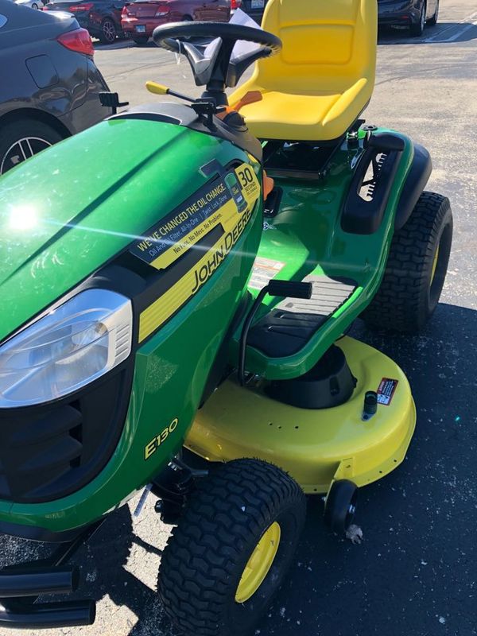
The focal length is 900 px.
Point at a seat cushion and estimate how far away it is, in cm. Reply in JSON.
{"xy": [305, 113], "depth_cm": 322.4}
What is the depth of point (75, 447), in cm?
205.0
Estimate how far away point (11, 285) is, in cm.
205.2
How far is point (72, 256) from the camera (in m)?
2.090
